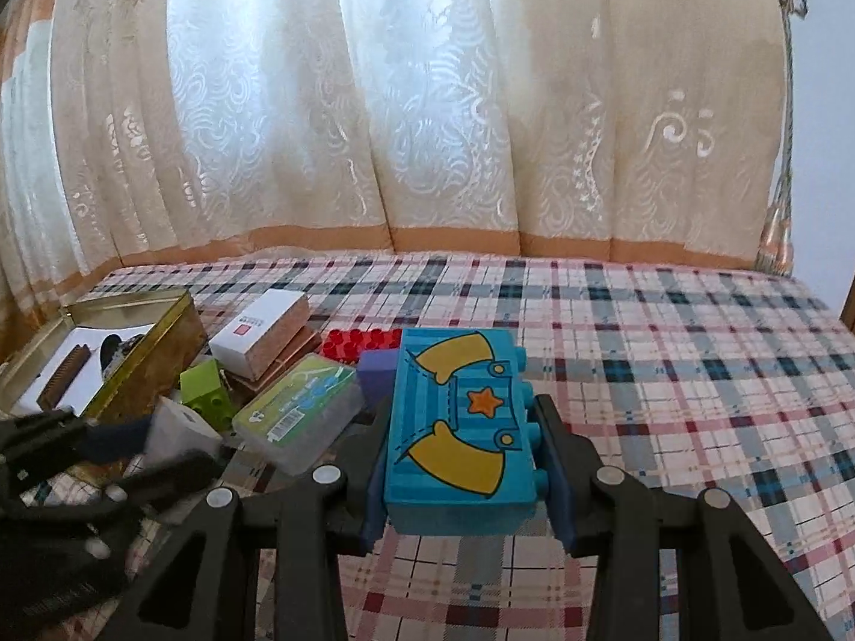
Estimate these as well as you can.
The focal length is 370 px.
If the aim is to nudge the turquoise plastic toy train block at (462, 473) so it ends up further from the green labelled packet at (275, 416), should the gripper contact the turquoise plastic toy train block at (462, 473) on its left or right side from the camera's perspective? left
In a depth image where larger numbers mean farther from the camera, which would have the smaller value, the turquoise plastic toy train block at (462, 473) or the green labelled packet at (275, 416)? the turquoise plastic toy train block
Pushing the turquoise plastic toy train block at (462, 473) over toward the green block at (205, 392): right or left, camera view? left
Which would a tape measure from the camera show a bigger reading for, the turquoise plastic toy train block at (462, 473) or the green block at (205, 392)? the green block
